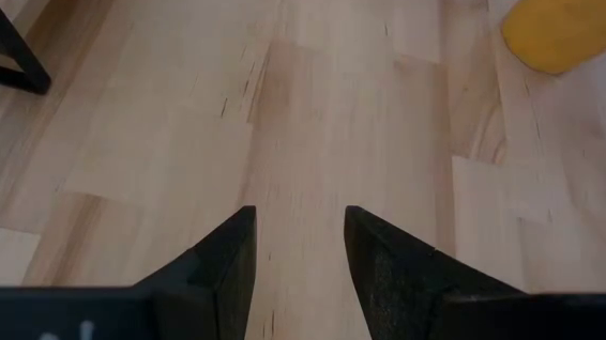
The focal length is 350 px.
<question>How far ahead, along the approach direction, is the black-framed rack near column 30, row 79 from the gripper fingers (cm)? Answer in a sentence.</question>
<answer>Ignoring sideways offset, the black-framed rack is ahead of the fingertips along the approach axis by 9.5 cm.</answer>
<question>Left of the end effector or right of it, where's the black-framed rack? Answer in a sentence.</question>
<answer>In this image, the black-framed rack sits on the gripper's left.</answer>
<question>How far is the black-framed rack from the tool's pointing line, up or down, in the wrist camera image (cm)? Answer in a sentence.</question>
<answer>For the arm to point straight at the black-framed rack, its up/down shift in the gripper's own frame is 3.5 cm up.</answer>
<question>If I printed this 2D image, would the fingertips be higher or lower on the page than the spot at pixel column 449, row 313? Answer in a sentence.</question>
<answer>In the 2D image, the fingertips appear higher than the spot at pixel column 449, row 313.</answer>
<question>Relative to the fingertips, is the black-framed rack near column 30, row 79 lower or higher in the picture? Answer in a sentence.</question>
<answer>In the picture, the black-framed rack near column 30, row 79 appears higher than the fingertips.</answer>
